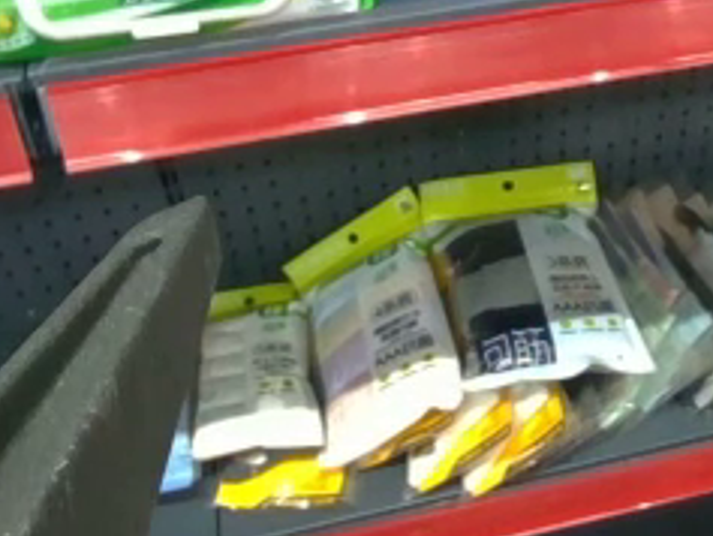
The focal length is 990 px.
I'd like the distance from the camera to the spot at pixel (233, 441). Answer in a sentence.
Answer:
The range from the camera to the spot at pixel (233, 441) is 76.9 centimeters.
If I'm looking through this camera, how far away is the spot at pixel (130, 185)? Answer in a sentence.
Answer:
The spot at pixel (130, 185) lies at roughly 85.6 centimeters from the camera.
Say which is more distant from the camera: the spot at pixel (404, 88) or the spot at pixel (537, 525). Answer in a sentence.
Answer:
Of the spot at pixel (404, 88) and the spot at pixel (537, 525), the one with the larger depth is the spot at pixel (537, 525).
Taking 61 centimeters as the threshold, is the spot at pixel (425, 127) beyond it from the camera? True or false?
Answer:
True.
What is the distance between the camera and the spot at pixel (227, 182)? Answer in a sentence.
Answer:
The picture puts the spot at pixel (227, 182) at a depth of 85.7 centimeters.
